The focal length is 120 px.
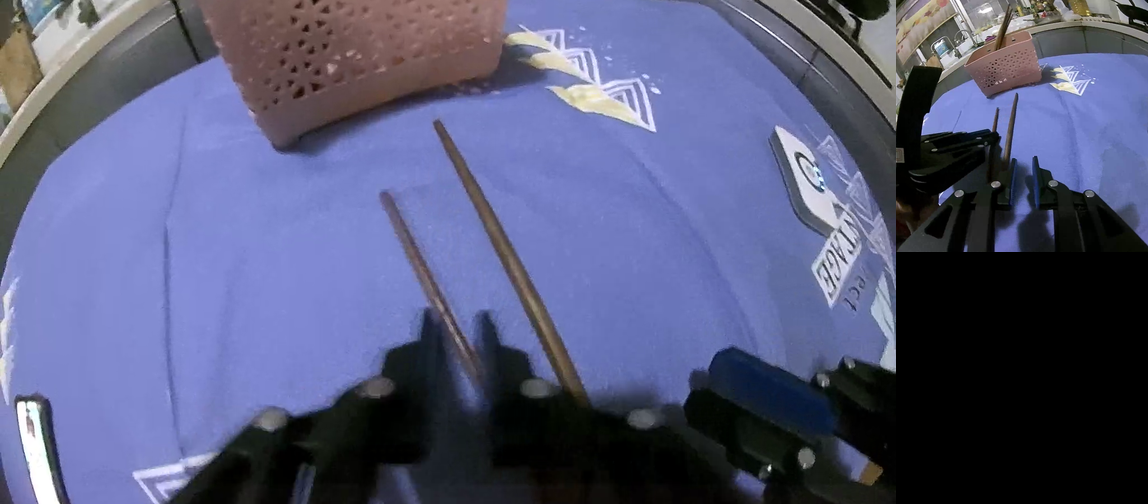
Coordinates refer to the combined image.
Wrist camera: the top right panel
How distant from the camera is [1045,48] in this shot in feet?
2.21

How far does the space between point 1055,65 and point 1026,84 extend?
11.9 centimetres

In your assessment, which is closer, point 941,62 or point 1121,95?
point 1121,95

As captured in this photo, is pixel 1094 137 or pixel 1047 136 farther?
pixel 1047 136

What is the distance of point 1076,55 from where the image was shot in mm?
317

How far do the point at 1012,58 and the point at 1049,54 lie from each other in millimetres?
641

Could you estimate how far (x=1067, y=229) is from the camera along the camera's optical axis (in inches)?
1.43

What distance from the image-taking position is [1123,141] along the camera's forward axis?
11.4cm

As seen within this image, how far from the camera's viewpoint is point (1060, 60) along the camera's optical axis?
0.32m

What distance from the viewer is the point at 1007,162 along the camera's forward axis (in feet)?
0.52

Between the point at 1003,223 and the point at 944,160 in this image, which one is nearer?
the point at 944,160

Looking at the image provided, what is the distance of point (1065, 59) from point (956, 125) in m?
0.36

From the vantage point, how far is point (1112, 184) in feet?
0.30

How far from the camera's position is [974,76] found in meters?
0.25

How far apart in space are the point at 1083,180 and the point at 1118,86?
0.20m

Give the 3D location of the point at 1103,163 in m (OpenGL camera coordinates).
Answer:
(0.096, -0.042, -0.110)

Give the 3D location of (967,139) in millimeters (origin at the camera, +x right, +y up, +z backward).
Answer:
(-78, -18, -156)

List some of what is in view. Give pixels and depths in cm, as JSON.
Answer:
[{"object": "pink perforated basket", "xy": [1005, 69], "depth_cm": 23.8}]
